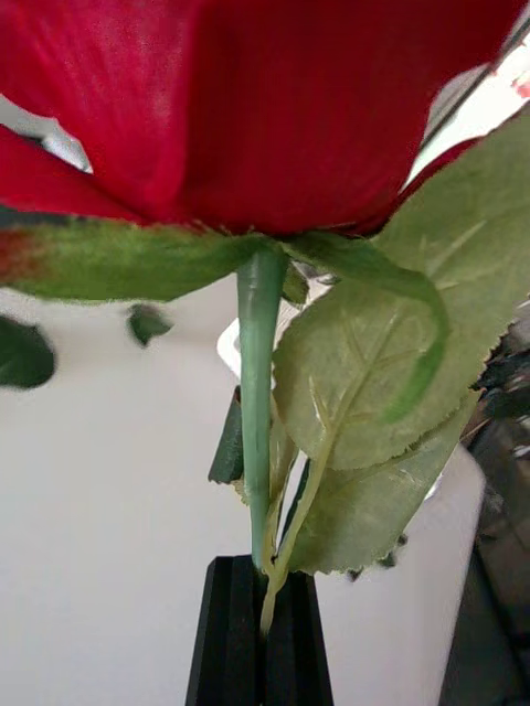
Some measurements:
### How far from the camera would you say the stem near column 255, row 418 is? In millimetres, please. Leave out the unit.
84

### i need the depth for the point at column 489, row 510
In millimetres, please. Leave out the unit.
2321

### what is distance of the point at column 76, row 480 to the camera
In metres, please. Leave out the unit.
0.441

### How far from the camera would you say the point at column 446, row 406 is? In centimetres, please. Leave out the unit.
8.4

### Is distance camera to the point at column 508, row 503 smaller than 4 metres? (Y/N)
Y.

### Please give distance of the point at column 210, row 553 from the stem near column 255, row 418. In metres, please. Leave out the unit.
0.445

